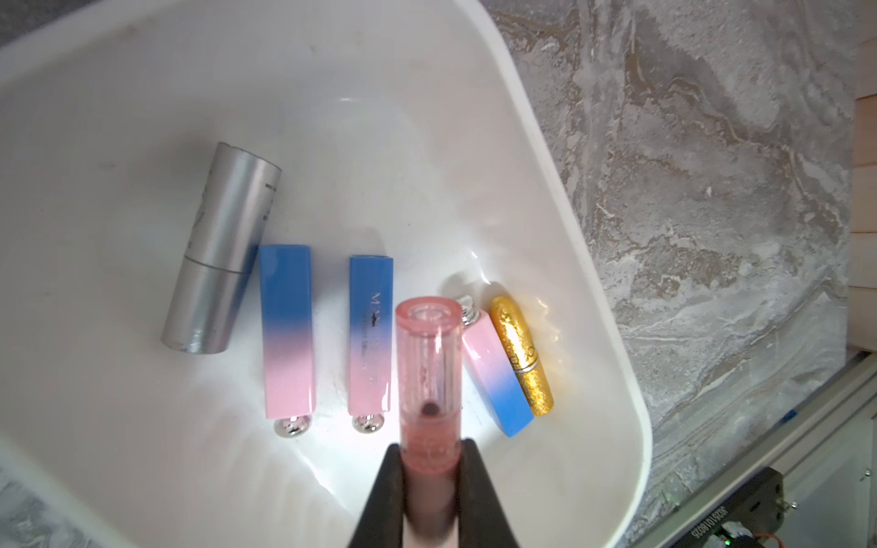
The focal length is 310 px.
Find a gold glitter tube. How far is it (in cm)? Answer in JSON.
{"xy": [507, 316], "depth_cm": 16.4}
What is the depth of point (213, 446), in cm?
14.0
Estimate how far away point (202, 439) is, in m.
0.138
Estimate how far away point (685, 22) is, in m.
0.198
